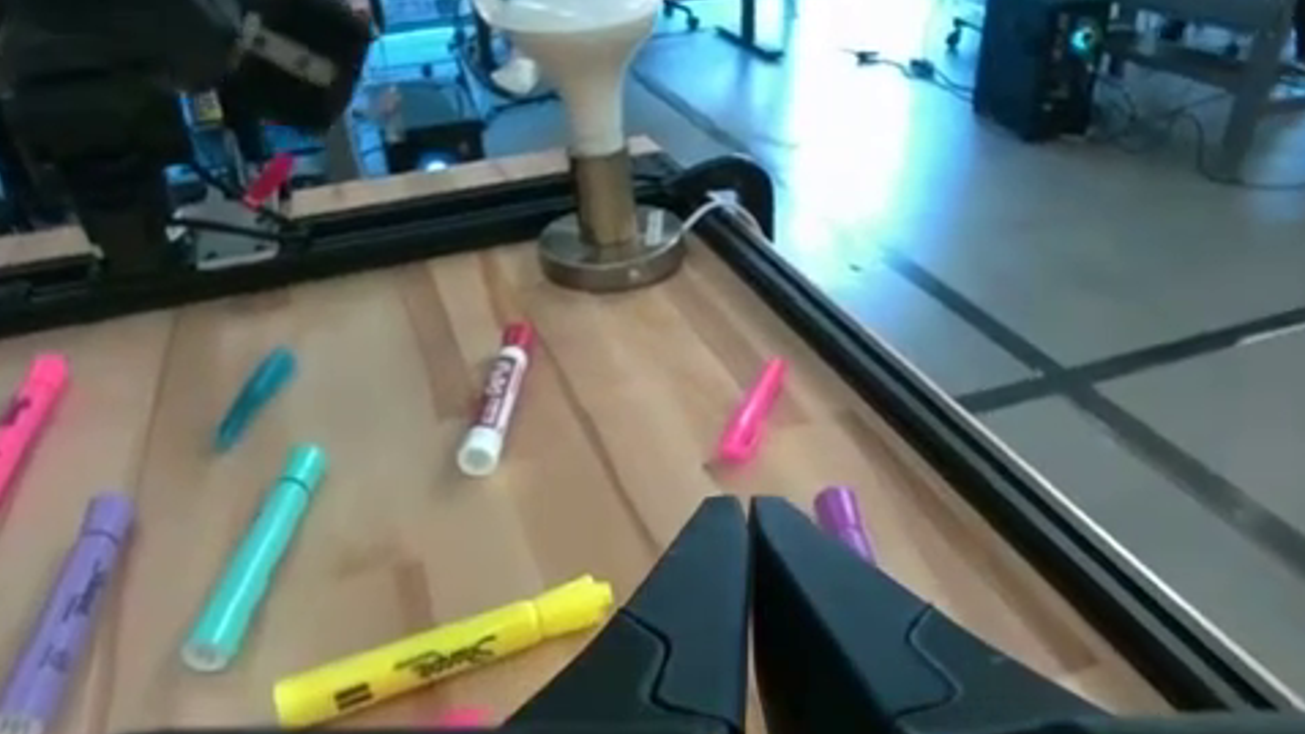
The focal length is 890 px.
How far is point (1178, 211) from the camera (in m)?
2.702
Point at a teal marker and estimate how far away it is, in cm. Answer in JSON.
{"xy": [222, 628], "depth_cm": 32.7}
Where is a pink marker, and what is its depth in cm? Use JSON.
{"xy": [15, 429], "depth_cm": 43.9}
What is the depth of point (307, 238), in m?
0.606
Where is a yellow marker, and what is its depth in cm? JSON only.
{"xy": [361, 680], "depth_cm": 30.3}
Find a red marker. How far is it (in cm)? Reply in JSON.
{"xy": [481, 448], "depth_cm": 41.1}
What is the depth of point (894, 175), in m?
3.045
